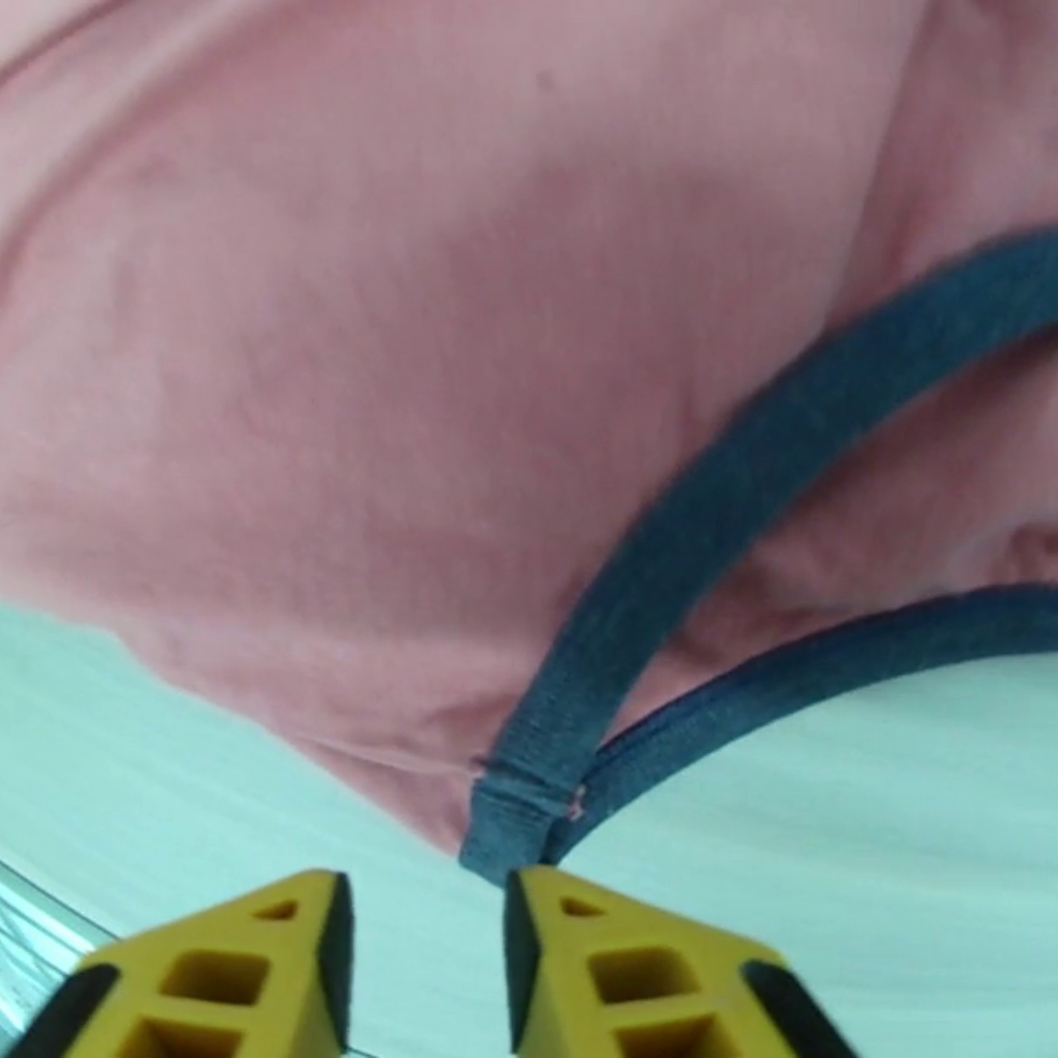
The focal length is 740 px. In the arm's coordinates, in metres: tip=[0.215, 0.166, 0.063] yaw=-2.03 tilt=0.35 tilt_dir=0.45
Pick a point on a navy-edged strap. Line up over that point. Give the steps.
Navy-edged strap: pixel (1027, 284)
Where the gripper would land: (525, 728)
Offset right in the image ~ 0.093 m
Offset up in the image ~ 0.089 m
Image right, in the arm's axes = (cos(yaw), sin(yaw)) = (cos(-2.03), sin(-2.03)) = (-0.443, -0.896)
Image up, in the arm's axes = (-sin(yaw), cos(yaw)) = (0.896, -0.443)
Move = offset right * image right + offset up * image up = 0.093 * (-0.443, -0.896) + 0.089 * (0.896, -0.443) = (0.039, -0.123) m
Goal = tip + move = (0.215, 0.166) + (0.039, -0.123) = (0.254, 0.043) m
Length of the move = sqrt(0.039**2 + (-0.123)**2) = 0.129 m
Lined up before the move (within 0.02 m)? 0.129 >= 0.02, so no
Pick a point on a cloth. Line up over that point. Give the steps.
Cloth: pixel (274, 343)
Where the gripper would land: (525, 728)
Offset right in the image ~ -0.048 m
Offset up in the image ~ 0.072 m
Image right, in the arm's axes = (cos(yaw), sin(yaw)) = (cos(-2.03), sin(-2.03)) = (-0.443, -0.896)
Image up, in the arm's axes = (-sin(yaw), cos(yaw)) = (0.896, -0.443)
Move = offset right * image right + offset up * image up = -0.048 * (-0.443, -0.896) + 0.072 * (0.896, -0.443) = (0.086, 0.011) m
Goal = tip + move = (0.215, 0.166) + (0.086, 0.011) = (0.301, 0.177) m
Length of the move = sqrt(0.086**2 + 0.011**2) = 0.087 m
Lined up before the move (within 0.02 m)? 0.087 >= 0.02, so no
